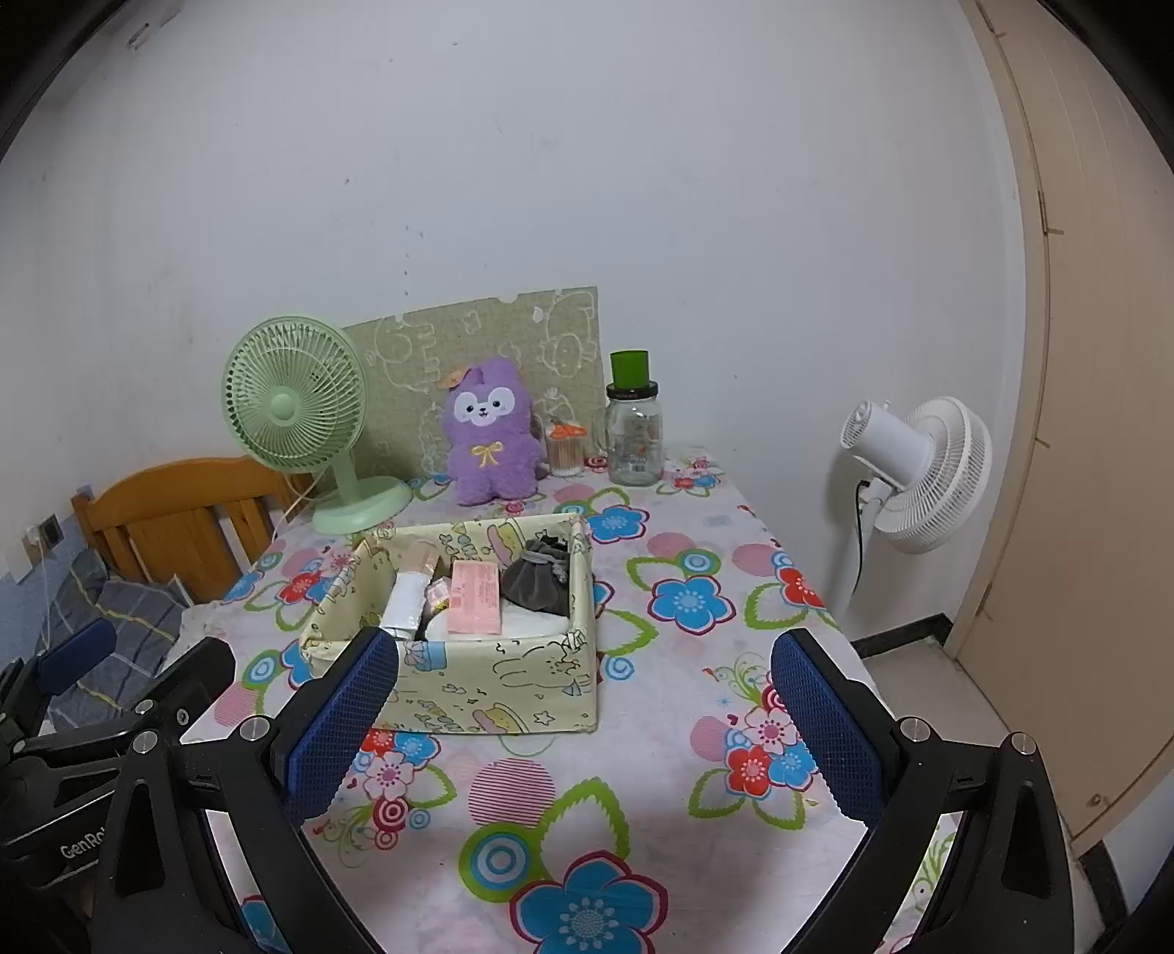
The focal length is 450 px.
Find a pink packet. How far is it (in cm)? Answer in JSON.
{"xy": [474, 599], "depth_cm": 33.1}
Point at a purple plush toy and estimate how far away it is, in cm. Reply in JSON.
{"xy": [491, 431], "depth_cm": 61.9}
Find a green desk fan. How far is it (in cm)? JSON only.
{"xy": [309, 419], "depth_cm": 48.3}
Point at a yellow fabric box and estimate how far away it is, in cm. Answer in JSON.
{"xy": [505, 682], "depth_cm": 25.7}
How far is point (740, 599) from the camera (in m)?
0.40
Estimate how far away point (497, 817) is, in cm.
23.2
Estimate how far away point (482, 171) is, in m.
0.55
